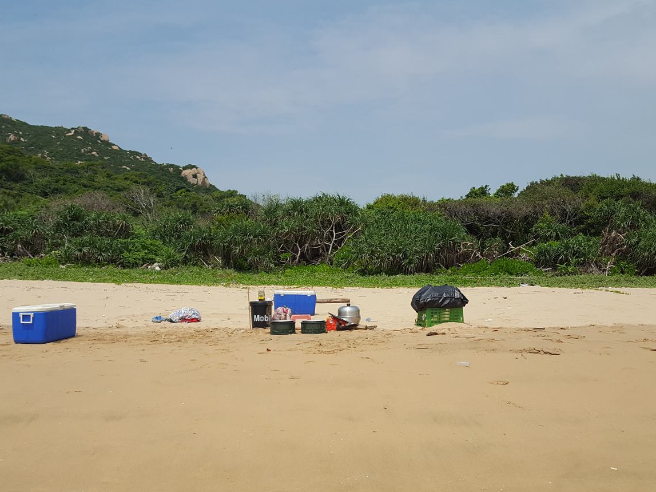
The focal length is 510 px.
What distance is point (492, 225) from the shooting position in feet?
74.3

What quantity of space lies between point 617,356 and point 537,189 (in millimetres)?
23918

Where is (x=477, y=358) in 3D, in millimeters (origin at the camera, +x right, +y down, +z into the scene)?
(1610, 1220, 5530)

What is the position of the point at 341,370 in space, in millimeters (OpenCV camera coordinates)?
(132, 1251, 5147)

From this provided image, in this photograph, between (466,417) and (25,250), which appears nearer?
(466,417)

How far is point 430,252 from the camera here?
695 inches

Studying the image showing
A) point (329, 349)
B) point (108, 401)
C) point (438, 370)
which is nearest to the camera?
point (108, 401)

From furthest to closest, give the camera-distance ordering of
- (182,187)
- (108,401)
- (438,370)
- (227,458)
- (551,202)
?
(182,187), (551,202), (438,370), (108,401), (227,458)

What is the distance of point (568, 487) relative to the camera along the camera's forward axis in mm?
3112

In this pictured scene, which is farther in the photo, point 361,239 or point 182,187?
point 182,187

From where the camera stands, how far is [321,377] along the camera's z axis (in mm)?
4916

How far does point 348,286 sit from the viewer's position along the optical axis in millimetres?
13915

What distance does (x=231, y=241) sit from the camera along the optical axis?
60.5 feet

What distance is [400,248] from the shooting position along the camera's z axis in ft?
56.4

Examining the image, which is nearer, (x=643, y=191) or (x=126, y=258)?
(x=126, y=258)

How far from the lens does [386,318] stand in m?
9.04

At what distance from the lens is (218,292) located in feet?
40.2

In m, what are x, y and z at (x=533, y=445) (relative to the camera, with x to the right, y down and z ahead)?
(1.43, 1.39, 3.56)

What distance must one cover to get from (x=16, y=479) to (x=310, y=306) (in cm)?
591

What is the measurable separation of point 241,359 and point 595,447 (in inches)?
138

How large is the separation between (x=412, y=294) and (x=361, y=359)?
6771 millimetres

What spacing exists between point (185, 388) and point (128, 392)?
478mm

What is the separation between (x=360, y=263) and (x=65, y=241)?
10.8 metres
